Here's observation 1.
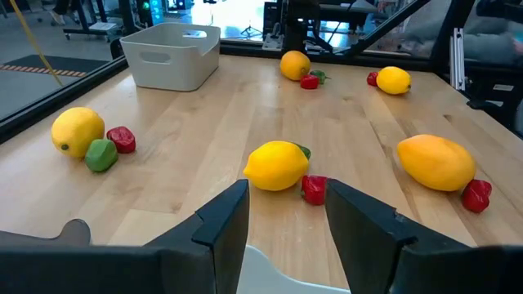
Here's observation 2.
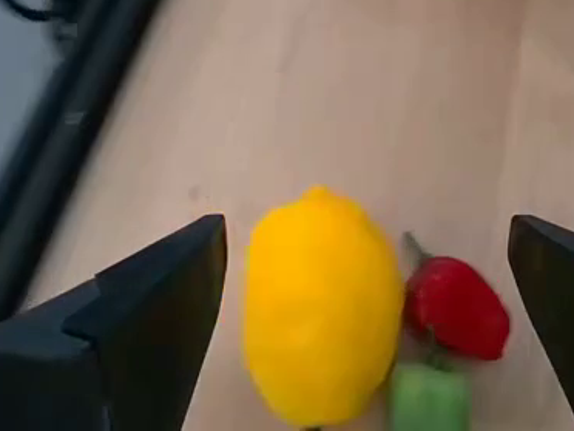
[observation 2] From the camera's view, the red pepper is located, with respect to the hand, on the right.
